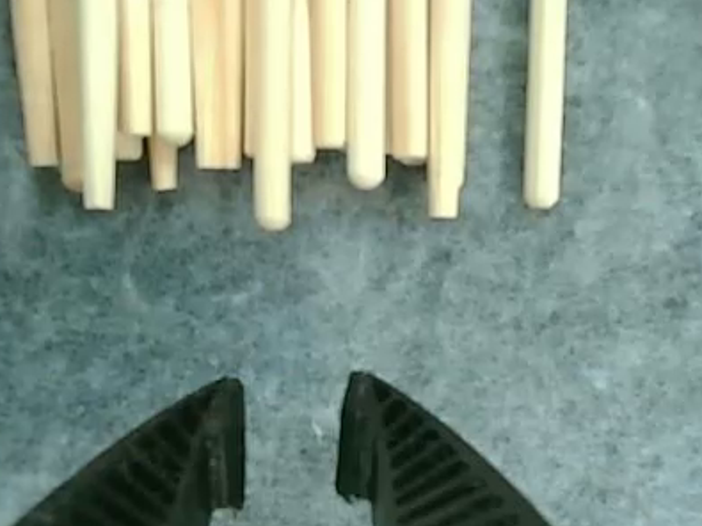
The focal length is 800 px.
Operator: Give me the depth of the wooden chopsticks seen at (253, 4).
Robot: Estimated at 11.8 centimeters.
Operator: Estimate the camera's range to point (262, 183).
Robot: Estimated at 12.0 centimeters.
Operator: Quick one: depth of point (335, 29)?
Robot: Estimated at 12.0 centimeters.
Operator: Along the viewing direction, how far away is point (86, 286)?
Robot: That's 12.6 centimeters.
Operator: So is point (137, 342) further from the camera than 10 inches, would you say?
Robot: no
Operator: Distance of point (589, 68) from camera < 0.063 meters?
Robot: no
